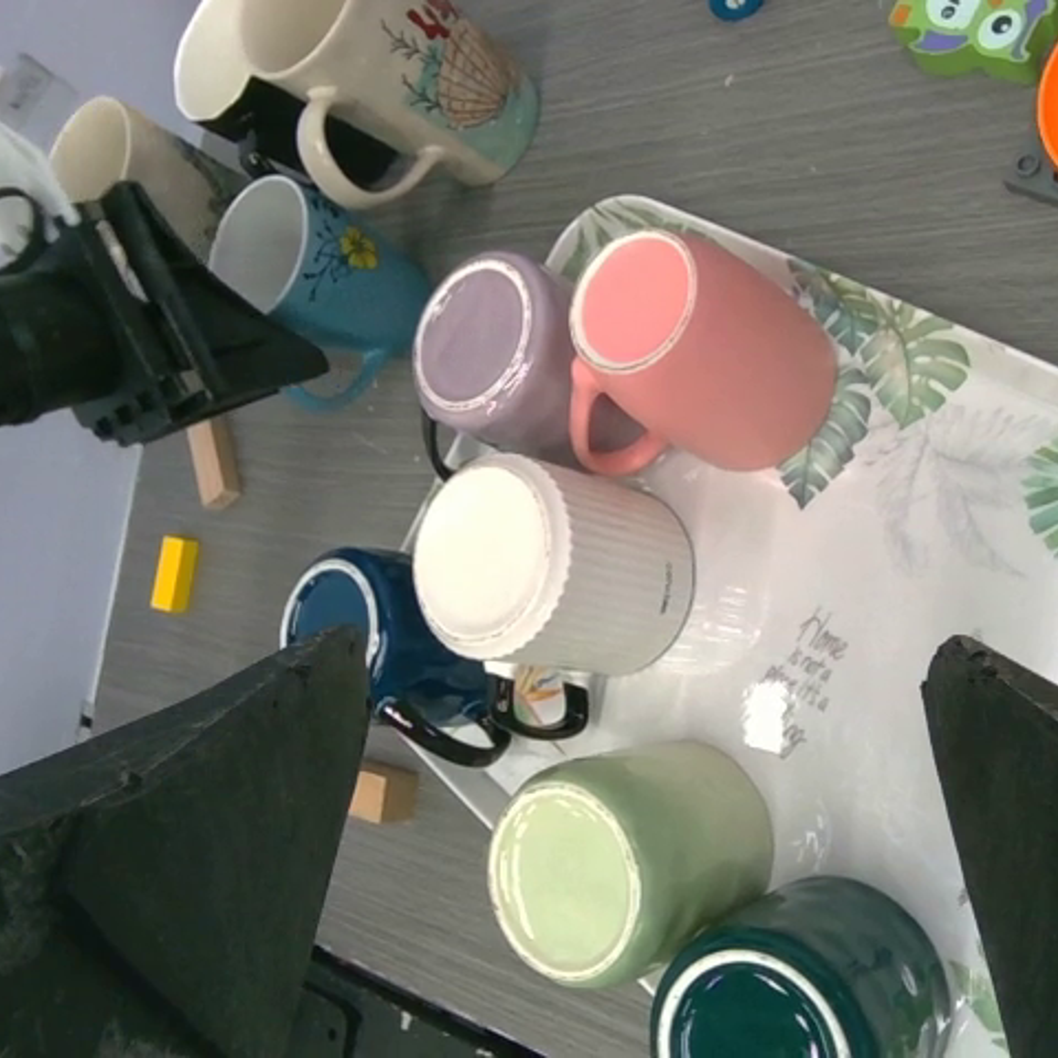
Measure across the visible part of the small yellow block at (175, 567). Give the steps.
Physical span ≈ 5.1 cm
Edges: (168, 612), (181, 538)
Span in pixels = √((181 - 168)² + (612 - 538)²) = 75 px
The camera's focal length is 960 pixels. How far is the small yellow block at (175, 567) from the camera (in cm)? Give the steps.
Depth = focal length · physical span / span in pixels = 960 · 5.1 / 75 = 65.3 cm
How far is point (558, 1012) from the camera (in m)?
0.455
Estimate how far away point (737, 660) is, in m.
0.424
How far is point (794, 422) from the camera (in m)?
0.405
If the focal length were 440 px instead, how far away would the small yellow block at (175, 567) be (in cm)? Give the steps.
Depth = focal length · physical span / span in pixels = 440 · 5.1 / 75 = 29.9 cm
